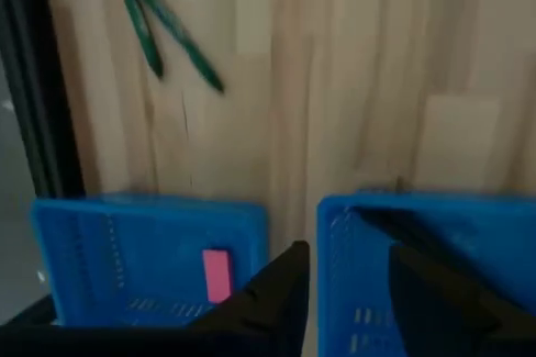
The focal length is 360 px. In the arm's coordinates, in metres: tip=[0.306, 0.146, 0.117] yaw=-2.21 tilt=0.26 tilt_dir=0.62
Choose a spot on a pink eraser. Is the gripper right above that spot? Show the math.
Pink eraser: pixel (216, 257)
Where the gripper would land: (380, 197)
Offset right in the image ≈ -0.123 m
Offset up in the image ≈ -0.063 m
Image right, in the arm's axes = (cos(yaw), sin(yaw)) = (cos(-2.21), sin(-2.21)) = (-0.597, -0.803)
Image up, in the arm's axes = (-sin(yaw), cos(yaw)) = (0.803, -0.597)
Move = offset right * image right + offset up * image up = -0.123 * (-0.597, -0.803) + (-0.063) * (0.803, -0.597) = (0.023, 0.136) m
Goal = tip + move = (0.306, 0.146) + (0.023, 0.136) = (0.329, 0.282) m
Distance to move = sqrt(0.023^2 + 0.136^2) = 0.138 m
Lined up (within 0.02 m)? 0.138 >= 0.02, so no
